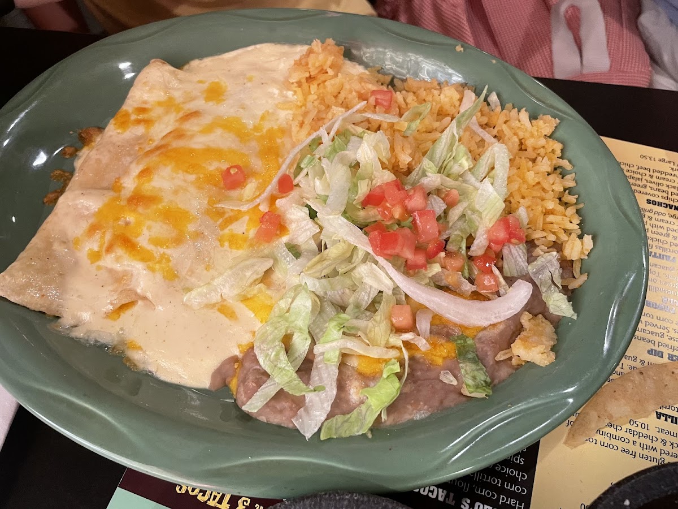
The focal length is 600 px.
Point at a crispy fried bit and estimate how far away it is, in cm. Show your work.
Pixel: (534, 341)
Edge pixels: (530, 362), (539, 315)
Apparent size = sqrt((539 - 530)^2 + (362 - 315)^2) = 48 px
True size ≈ 2.2 cm
Depth = focal length * true size / apparent size = 600 * 2.2 / 48 = 27.5 cm
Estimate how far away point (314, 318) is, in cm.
28.4
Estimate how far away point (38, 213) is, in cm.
33.6
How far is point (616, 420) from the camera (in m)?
0.284
